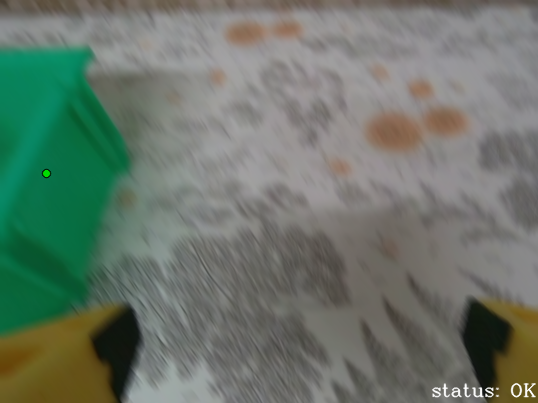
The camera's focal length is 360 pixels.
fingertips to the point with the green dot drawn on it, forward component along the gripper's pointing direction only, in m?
0.092 meters from the fingertips.
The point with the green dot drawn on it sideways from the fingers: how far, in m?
0.124 meters left to line up with the point with the green dot drawn on it.
